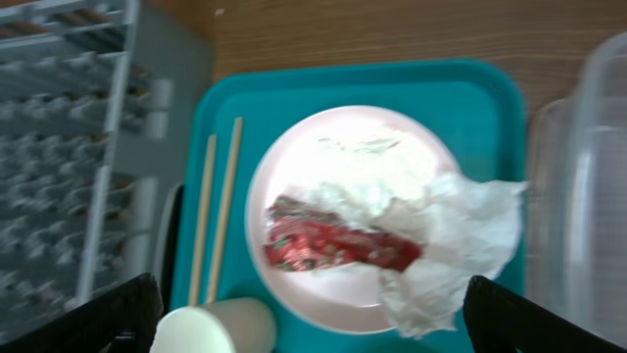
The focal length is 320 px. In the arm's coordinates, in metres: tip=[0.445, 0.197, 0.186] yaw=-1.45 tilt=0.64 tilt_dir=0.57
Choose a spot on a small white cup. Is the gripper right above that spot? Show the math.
Small white cup: at (229, 327)
Where the gripper would land: (371, 251)
Gap right in the image: about -0.096 m
Gap up in the image: about -0.054 m
Image right, in the arm's axes = (cos(yaw), sin(yaw)) = (cos(-1.45), sin(-1.45)) = (0.121, -0.993)
Image up, in the arm's axes = (-sin(yaw), cos(yaw)) = (0.993, 0.121)
Move = gap right * image right + gap up * image up = -0.096 * (0.121, -0.993) + (-0.054) * (0.993, 0.121) = (-0.065, 0.089) m
New position = tip + move = (0.445, 0.197) + (-0.065, 0.089) = (0.380, 0.286) m
Distance to move = sqrt((-0.065)^2 + 0.089^2) = 0.110 m
Lined up (within 0.02 m)? 0.110 >= 0.02, so no
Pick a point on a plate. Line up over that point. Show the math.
Plate: at (329, 298)
Where the gripper would land: (371, 251)
Gap right in the image: about -0.043 m
Gap up in the image: about -0.046 m
Image right, in the arm's axes = (cos(yaw), sin(yaw)) = (cos(-1.45), sin(-1.45)) = (0.121, -0.993)
Image up, in the arm's axes = (-sin(yaw), cos(yaw)) = (0.993, 0.121)
Move = gap right * image right + gap up * image up = -0.043 * (0.121, -0.993) + (-0.046) * (0.993, 0.121) = (-0.051, 0.037) m
New position = tip + move = (0.445, 0.197) + (-0.051, 0.037) = (0.394, 0.234) m
Distance to move = sqrt((-0.051)^2 + 0.037^2) = 0.063 m
Lined up before the move (within 0.02 m)? 0.063 >= 0.02, so no
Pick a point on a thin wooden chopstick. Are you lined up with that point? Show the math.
Thin wooden chopstick: at (236, 135)
Where the gripper would land: (371, 251)
Gap right in the image: about -0.142 m
Gap up in the image: about 0.108 m
Image right, in the arm's axes = (cos(yaw), sin(yaw)) = (cos(-1.45), sin(-1.45)) = (0.121, -0.993)
Image up, in the arm's axes = (-sin(yaw), cos(yaw)) = (0.993, 0.121)
Move = gap right * image right + gap up * image up = -0.142 * (0.121, -0.993) + 0.108 * (0.993, 0.121) = (0.090, 0.154) m
New position = tip + move = (0.445, 0.197) + (0.090, 0.154) = (0.535, 0.351) m
Distance to move = sqrt(0.090^2 + 0.154^2) = 0.178 m
Lined up (within 0.02 m)? 0.178 >= 0.02, so no
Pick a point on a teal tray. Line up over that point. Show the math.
Teal tray: at (456, 94)
Where the gripper would land: (371, 251)
Gap right in the image: about 0.068 m
Gap up in the image: about 0.128 m
Image right, in the arm's axes = (cos(yaw), sin(yaw)) = (cos(-1.45), sin(-1.45)) = (0.121, -0.993)
Image up, in the arm's axes = (-sin(yaw), cos(yaw)) = (0.993, 0.121)
Move = gap right * image right + gap up * image up = 0.068 * (0.121, -0.993) + 0.128 * (0.993, 0.121) = (0.135, -0.052) m
New position = tip + move = (0.445, 0.197) + (0.135, -0.052) = (0.580, 0.145) m
Distance to move = sqrt(0.135^2 + (-0.052)^2) = 0.145 m
Lined up before the move (within 0.02 m)? 0.145 >= 0.02, so no
